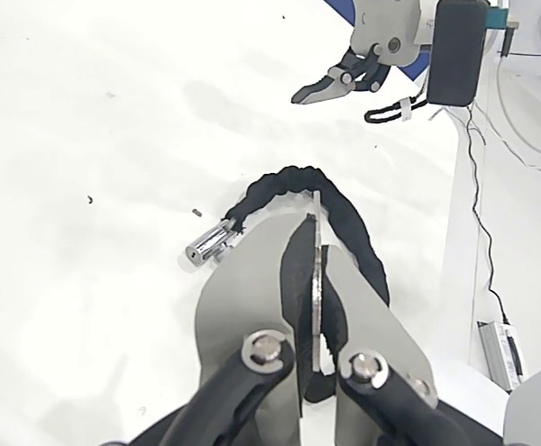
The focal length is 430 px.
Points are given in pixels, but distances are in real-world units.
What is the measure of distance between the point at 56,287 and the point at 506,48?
42.1cm

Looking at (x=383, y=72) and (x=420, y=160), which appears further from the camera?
(x=420, y=160)

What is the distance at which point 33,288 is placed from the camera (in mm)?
303

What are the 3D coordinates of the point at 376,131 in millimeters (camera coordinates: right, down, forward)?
(152, -131, 617)

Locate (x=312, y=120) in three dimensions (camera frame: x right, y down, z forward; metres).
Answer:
(0.054, -0.130, 0.556)

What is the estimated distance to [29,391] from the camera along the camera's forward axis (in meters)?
0.269

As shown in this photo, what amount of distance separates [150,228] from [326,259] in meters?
0.275

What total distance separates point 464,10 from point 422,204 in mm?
348

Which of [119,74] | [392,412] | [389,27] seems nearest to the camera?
[392,412]

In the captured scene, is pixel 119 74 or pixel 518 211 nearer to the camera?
pixel 119 74

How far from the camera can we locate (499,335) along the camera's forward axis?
4.744 ft

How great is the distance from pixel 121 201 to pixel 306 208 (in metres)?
0.189

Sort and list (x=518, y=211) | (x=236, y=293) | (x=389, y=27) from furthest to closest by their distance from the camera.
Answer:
(x=518, y=211)
(x=389, y=27)
(x=236, y=293)

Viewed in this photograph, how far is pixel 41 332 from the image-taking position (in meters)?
0.290

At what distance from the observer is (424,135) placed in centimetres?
68.3

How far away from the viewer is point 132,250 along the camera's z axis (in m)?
0.351

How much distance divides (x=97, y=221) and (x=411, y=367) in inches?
12.23

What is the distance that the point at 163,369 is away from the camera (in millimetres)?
313

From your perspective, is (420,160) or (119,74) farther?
(420,160)

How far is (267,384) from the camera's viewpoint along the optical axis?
0.082 meters

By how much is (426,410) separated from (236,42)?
0.556m

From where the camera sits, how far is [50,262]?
317 mm

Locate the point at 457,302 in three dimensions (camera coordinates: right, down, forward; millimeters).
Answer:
(705, 298, 1552)
